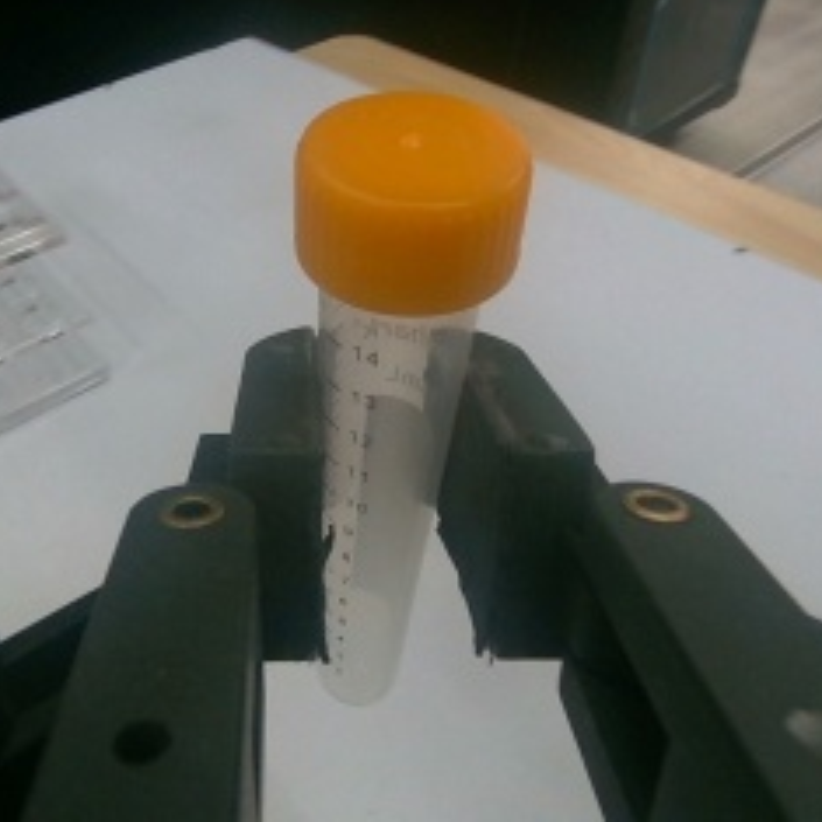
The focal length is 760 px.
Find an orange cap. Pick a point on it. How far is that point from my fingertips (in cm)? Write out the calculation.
Where the fingertips would meet: pixel (384, 446), depth ≈ 11.2 cm
Orange cap: pixel (411, 162), depth ≈ 6.1 cm
Forward = object depth − fingertip depth = 6.1 − 11.2 = -5.1 cm
Right of the fingertips ≈ -0.2 cm
Down from the fingertips ≈ -2.6 cm
Straight-line distance = √(forward² + right² + down²) = √((-5.1)² + (-0.2)² + (-2.6)²) = 5.7 cm
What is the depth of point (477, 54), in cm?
149.6
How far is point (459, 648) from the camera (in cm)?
22.9
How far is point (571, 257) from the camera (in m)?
0.368
